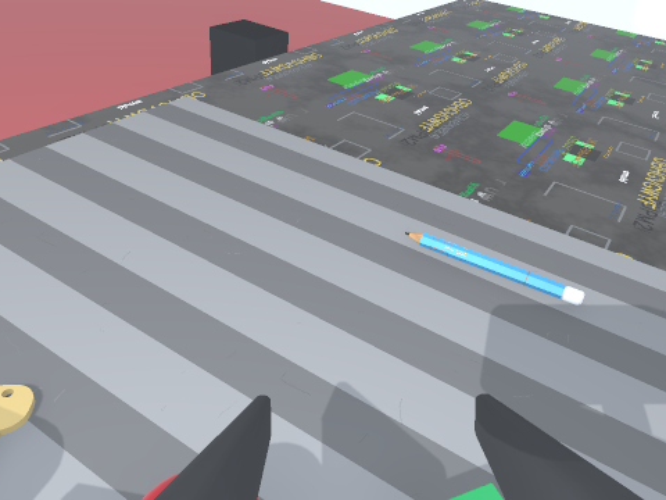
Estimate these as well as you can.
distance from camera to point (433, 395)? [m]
About 0.223 m from the camera.
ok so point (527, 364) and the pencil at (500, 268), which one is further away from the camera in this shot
The pencil at (500, 268) is further.
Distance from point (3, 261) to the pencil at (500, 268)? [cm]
About 25.4 cm apart.
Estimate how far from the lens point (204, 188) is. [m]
Depth: 0.338 m.
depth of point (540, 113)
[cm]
It's about 51.0 cm away.
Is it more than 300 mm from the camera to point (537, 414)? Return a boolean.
False
